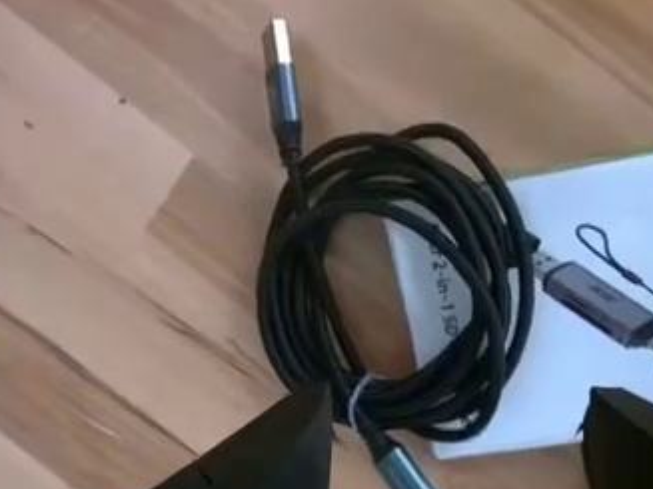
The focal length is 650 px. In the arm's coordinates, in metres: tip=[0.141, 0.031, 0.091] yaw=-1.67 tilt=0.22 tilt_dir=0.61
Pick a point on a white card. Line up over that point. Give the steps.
White card: at (630, 232)
Spot straight below the gripper: (480, 307)
Error right in the image ≈ 0.042 m
Error up in the image ≈ 0.020 m
Image right, in the arm's axes = (cos(yaw), sin(yaw)) = (cos(-1.67), sin(-1.67)) = (-0.099, -0.995)
Image up, in the arm's axes = (-sin(yaw), cos(yaw)) = (0.995, -0.099)
Move = error right · image right + error up · image up = 0.042 · (-0.099, -0.995) + 0.020 · (0.995, -0.099) = (0.016, -0.044) m
New position = tip + move = (0.141, 0.031) + (0.016, -0.044) = (0.157, -0.013) m
Length of the move = √(0.016² + (-0.044)²) = 0.047 m
Lined up before the move (within 0.02 m)? 0.047 ≥ 0.02, so no
